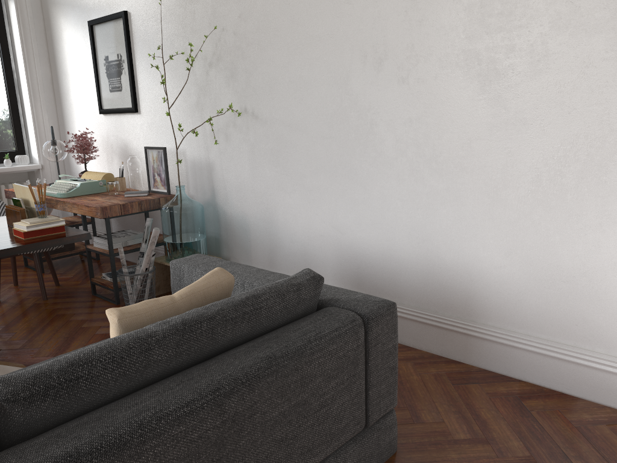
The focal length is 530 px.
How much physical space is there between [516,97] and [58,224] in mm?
2419

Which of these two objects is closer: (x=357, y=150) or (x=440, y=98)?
(x=440, y=98)

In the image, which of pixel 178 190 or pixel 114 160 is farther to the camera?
pixel 114 160

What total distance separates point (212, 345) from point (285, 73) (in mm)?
2258

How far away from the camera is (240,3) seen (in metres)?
3.52

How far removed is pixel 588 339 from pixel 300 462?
1.54 m

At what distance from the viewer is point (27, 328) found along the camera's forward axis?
11.7 feet

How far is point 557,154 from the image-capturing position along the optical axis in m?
2.39

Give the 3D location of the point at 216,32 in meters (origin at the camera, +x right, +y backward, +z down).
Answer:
(-0.65, -3.73, -1.47)

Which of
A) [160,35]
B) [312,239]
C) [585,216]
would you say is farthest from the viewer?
[160,35]

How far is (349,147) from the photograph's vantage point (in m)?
3.15

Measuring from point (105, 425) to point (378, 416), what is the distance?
1.09 m

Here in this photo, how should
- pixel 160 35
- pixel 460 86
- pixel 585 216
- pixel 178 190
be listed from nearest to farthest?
pixel 585 216 → pixel 460 86 → pixel 178 190 → pixel 160 35

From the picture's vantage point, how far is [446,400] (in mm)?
2525

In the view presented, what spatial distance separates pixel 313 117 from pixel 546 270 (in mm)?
1610

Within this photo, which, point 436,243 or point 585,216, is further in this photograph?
point 436,243

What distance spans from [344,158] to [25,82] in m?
3.94

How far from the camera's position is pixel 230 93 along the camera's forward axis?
148 inches

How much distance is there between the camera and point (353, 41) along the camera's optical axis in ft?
9.80

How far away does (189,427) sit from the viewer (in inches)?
53.1

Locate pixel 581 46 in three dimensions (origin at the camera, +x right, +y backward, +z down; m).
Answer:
(1.14, -2.24, -0.83)

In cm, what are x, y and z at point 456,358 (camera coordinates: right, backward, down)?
(81, -294, 63)

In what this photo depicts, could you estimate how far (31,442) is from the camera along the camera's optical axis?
1.20 meters
